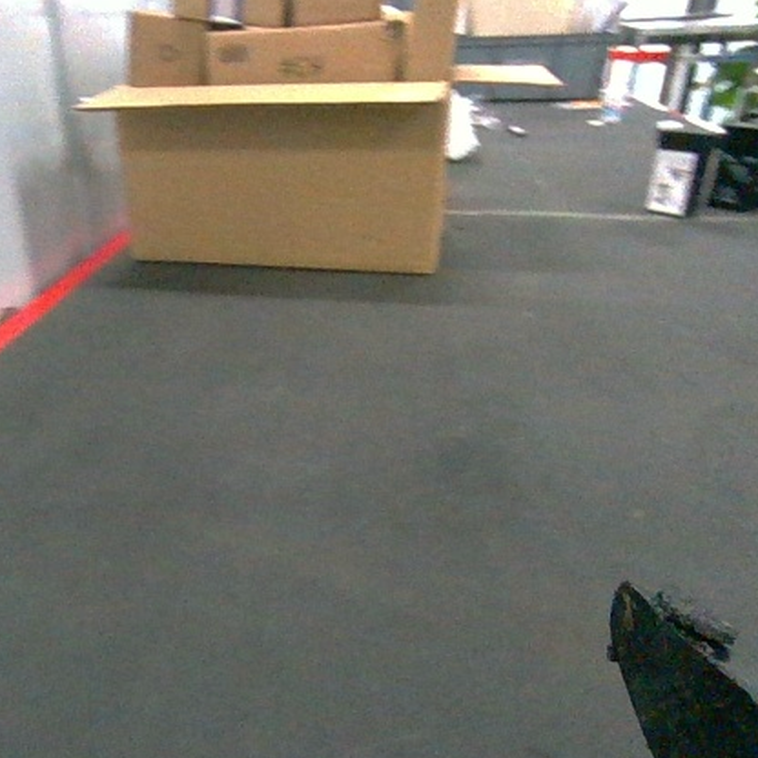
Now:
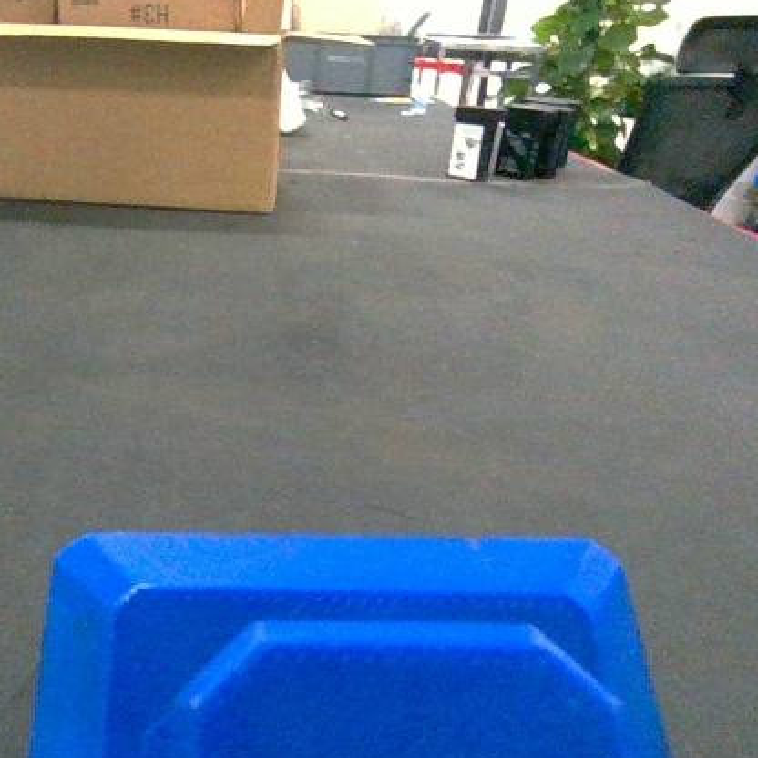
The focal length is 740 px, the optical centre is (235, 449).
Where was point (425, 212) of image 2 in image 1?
[617, 267]
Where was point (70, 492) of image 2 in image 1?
[172, 694]
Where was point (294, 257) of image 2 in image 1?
[456, 338]
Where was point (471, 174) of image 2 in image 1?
[677, 209]
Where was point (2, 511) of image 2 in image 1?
[95, 715]
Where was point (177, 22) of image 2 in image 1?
[331, 75]
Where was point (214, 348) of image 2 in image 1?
[354, 476]
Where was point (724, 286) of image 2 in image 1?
out of view
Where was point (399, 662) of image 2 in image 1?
out of view
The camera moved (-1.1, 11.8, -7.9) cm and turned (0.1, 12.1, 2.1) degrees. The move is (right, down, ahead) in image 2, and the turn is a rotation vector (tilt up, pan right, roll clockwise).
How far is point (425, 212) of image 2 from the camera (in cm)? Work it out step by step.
Same point in image 1: (617, 267)
Lens distortion: small
Without the rotation = (617, 267) rotated by (-0.1, -12.1, -2.1) degrees = (430, 273)
Parallax in y = 273 - 212 = 61 px
Pixels from centre = 273 - 449 = -176 px
Depth = (focal length * move down - pixels from centre * move ahead) / parallax = (740 * 11.8 - (-176) * (-7.9)) / 61 = (8732 - 1390.4) / 61 = 7341.6 / 61 = 120.4 cm
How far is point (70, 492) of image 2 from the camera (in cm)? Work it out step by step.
Same point in image 1: (172, 694)
Lens distortion: small
Without the rotation = (172, 694) rotated by (-0.1, -12.1, -2.1) degrees = (19, 711)
Parallax in y = 711 - 492 = 219 px
Pixels from centre = 711 - 449 = 262 px
Depth = (focal length * move down - pixels from centre * move ahead) / parallax = (740 * 11.8 - 262 * (-7.9)) / 219 = (8732 - (-2069.8)) / 219 = 10801.8 / 219 = 49.3 cm
